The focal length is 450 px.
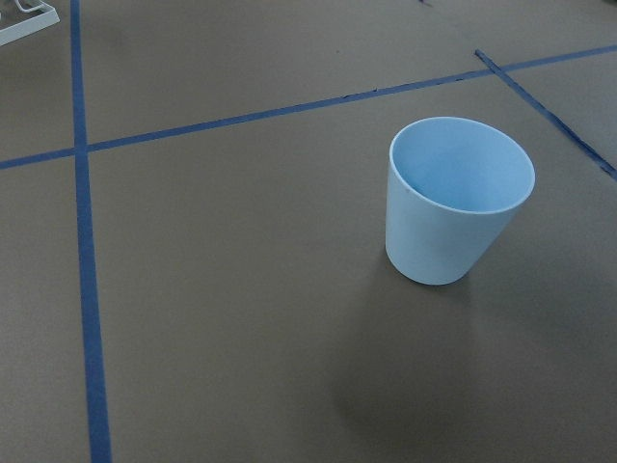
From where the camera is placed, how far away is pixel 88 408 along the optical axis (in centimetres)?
24.1

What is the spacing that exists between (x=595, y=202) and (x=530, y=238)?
0.073 meters

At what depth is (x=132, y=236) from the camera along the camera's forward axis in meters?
0.315

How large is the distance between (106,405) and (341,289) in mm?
151

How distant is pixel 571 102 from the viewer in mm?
427

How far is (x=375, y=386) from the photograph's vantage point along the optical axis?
9.91 inches

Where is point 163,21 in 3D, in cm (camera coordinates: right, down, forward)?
(-16.6, -24.2, 51.0)

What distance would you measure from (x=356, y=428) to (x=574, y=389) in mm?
126

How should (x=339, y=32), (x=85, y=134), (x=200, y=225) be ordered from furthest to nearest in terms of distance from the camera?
(x=339, y=32)
(x=85, y=134)
(x=200, y=225)

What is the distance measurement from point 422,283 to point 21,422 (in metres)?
0.243

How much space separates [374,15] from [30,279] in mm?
454

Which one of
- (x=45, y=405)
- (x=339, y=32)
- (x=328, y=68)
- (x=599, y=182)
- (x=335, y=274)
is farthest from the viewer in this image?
(x=339, y=32)

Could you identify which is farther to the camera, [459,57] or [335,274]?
[459,57]

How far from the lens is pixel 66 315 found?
27.6 centimetres

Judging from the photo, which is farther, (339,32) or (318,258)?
(339,32)

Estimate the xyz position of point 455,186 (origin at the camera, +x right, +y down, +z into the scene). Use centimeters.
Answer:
(9.6, -3.1, 29.3)

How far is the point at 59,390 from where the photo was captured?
0.812 feet

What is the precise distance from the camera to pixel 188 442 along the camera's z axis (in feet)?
0.760

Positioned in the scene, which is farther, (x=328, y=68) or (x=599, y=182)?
(x=328, y=68)

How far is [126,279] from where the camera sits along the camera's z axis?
0.293 meters

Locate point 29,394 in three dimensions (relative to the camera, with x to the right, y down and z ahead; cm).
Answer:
(-15.4, 8.8, 24.6)

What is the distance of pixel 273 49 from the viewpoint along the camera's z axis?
476mm

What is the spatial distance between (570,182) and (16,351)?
40.6cm
